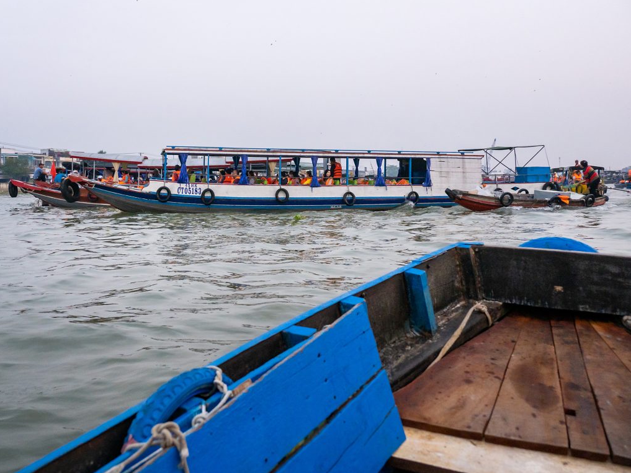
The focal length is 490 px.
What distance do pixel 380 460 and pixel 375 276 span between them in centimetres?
501

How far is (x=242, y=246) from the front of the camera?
9735 mm

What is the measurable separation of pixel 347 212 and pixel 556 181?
1543 centimetres

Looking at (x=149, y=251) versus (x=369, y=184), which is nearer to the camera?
(x=149, y=251)

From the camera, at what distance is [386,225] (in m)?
13.4

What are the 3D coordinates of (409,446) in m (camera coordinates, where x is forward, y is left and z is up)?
(1.91, -0.37, -0.83)

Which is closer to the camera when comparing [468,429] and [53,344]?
[468,429]

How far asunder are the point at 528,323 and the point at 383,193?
15.5m

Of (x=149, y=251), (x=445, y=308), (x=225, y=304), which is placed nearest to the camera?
(x=445, y=308)

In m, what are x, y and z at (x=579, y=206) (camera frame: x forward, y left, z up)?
(18.01, -9.81, 1.11)

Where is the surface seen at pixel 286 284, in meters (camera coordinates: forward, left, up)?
(6.38, 0.38, -0.63)

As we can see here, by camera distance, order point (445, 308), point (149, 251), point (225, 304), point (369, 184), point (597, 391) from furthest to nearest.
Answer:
point (369, 184), point (149, 251), point (225, 304), point (445, 308), point (597, 391)

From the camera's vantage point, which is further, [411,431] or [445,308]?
[445,308]

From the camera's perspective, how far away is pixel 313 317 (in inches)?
83.8

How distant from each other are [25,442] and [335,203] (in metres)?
15.6

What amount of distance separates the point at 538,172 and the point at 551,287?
75.0ft

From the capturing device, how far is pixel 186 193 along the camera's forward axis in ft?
55.3

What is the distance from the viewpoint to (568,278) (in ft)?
11.3

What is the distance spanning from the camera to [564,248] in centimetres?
384

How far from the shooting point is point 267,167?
734 inches

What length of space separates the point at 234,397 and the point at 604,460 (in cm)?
145

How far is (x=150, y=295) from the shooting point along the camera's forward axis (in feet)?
19.3

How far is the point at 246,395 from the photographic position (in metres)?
1.29
